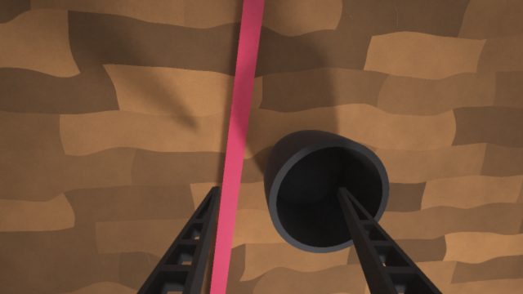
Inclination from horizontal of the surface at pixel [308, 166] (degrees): 0 degrees
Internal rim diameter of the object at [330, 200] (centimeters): 5.7 cm
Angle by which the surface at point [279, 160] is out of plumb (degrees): 1 degree
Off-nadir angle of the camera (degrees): 16 degrees
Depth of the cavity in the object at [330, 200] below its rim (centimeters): 4.2 cm
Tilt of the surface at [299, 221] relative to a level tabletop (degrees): 86 degrees
